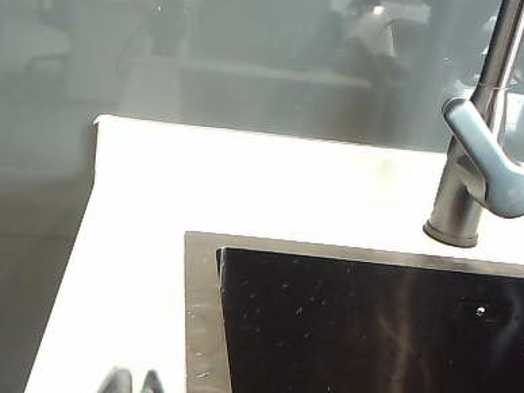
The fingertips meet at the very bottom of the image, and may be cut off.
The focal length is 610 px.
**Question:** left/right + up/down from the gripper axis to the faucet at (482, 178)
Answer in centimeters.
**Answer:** Right by 22.8 cm and down by 17.4 cm.

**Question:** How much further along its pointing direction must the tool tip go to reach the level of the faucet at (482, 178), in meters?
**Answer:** 0.342 m.

